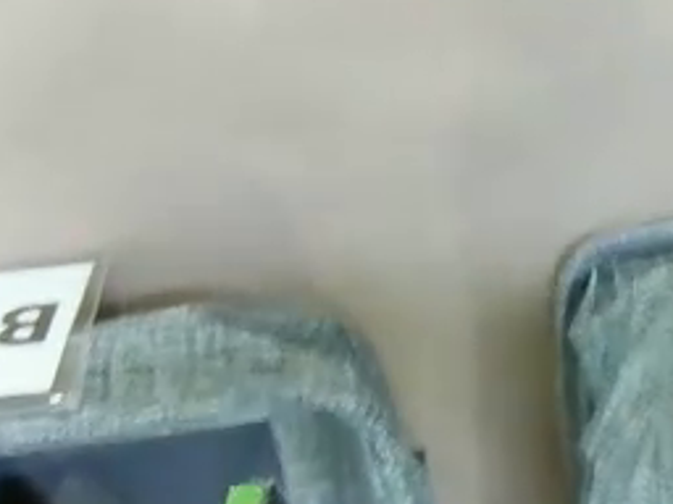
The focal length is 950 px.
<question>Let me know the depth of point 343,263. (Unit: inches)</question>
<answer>12.7 inches</answer>
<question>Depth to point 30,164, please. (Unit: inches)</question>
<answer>12.3 inches</answer>
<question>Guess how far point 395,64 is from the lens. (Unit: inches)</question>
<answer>12.3 inches</answer>
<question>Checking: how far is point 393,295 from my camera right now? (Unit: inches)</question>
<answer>12.8 inches</answer>
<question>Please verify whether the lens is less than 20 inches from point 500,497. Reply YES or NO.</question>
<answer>YES</answer>
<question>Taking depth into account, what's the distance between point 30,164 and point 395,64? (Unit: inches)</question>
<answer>5.0 inches</answer>
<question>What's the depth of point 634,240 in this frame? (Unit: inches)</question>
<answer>12.6 inches</answer>
